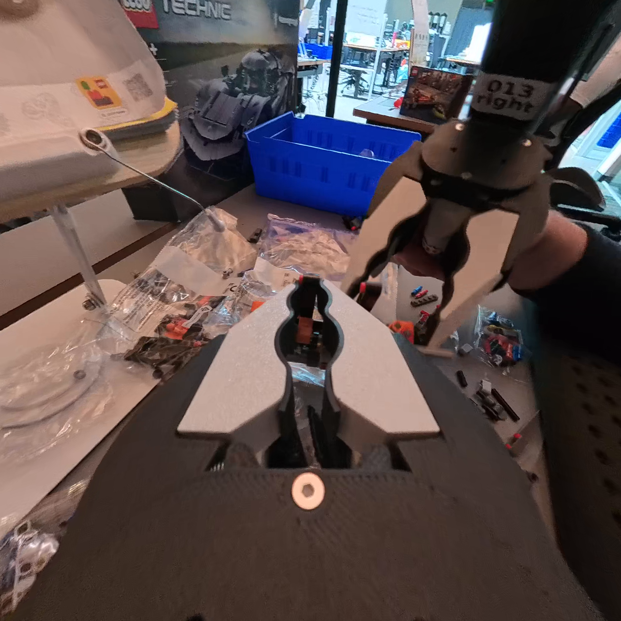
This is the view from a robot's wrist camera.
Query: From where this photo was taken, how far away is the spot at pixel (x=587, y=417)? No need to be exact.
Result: 23 cm
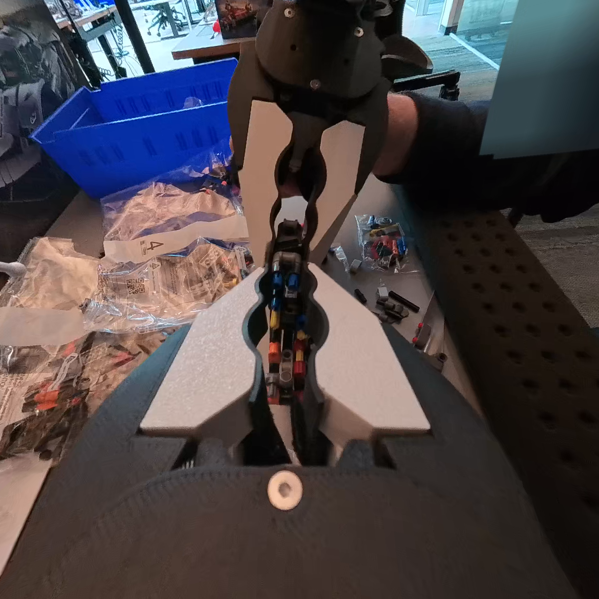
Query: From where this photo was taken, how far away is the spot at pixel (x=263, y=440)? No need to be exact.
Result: 20 cm
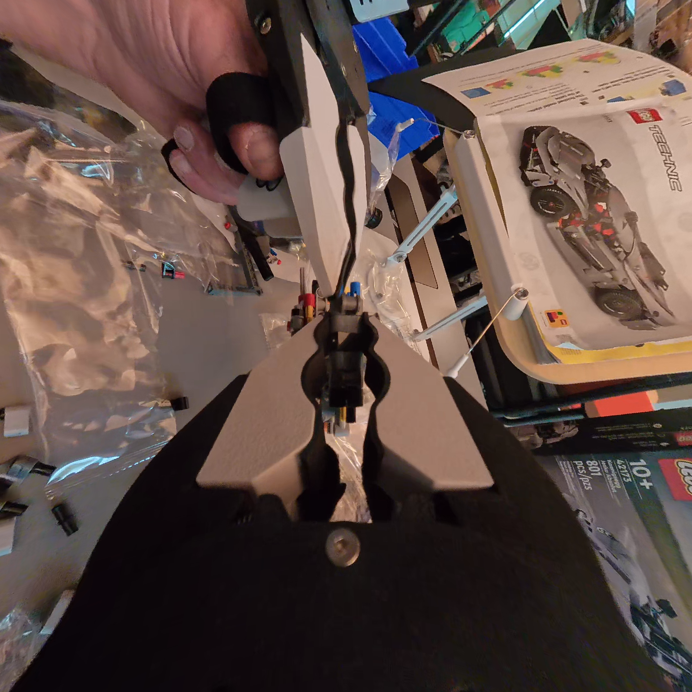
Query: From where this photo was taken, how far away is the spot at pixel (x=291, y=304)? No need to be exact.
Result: 30 cm
